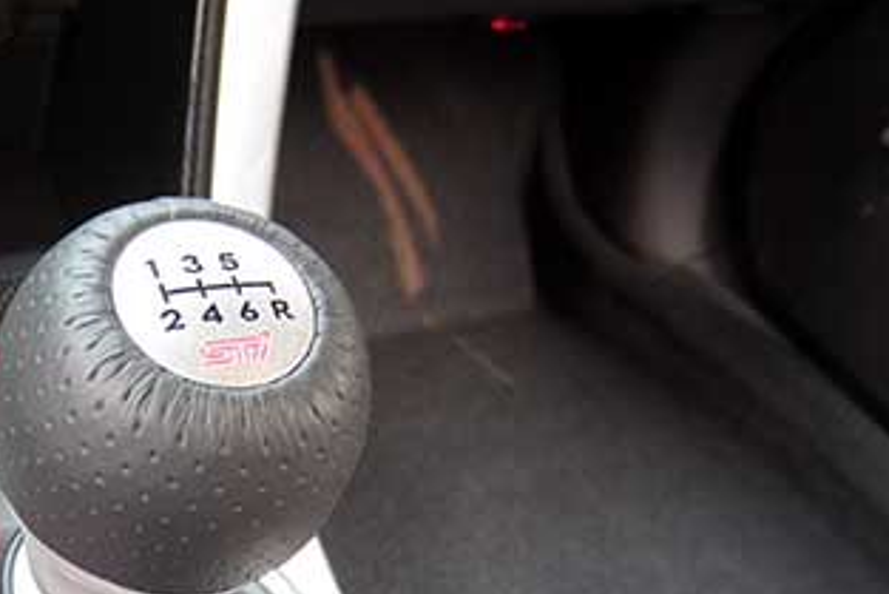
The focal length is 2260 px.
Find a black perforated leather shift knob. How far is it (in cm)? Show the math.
Location: (177, 396)
Opposite edges: (126, 586), (231, 208)
Size in the image = sqrt((231 - 126)^2 + (586 - 208)^2) = 392 px
True size ≈ 5.6 cm
Depth = focal length * true size / size in the image = 2260 * 5.6 / 392 = 32.3 cm
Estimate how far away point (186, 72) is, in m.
0.490
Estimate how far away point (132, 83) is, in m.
0.507
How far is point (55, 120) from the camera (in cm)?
52.9
